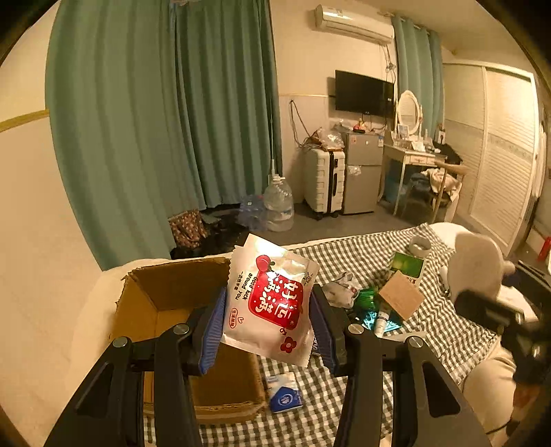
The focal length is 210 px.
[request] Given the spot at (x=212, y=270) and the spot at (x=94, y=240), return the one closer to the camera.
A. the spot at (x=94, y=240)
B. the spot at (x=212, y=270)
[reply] B
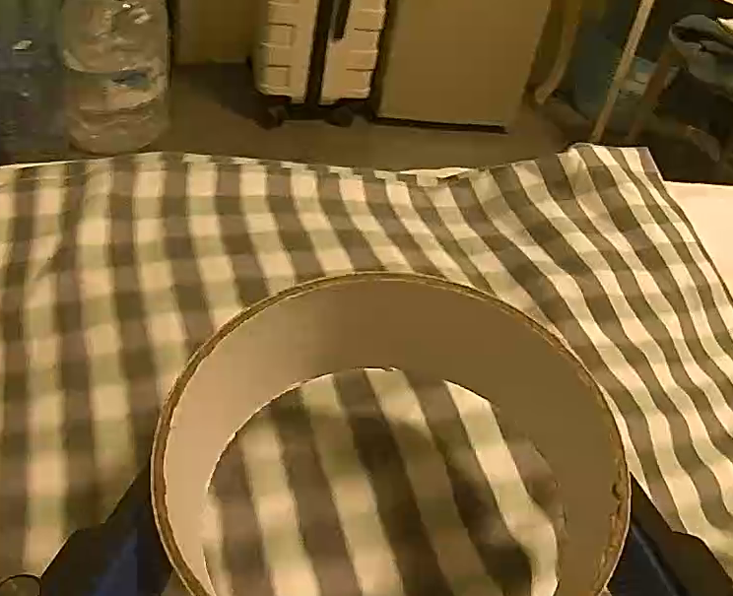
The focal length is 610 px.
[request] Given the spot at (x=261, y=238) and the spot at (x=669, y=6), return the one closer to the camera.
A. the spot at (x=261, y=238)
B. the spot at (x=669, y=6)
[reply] A
